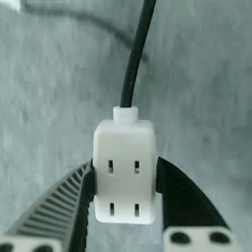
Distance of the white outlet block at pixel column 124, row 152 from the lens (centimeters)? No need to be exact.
11 cm.
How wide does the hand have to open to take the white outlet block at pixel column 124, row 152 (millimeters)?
32 mm.
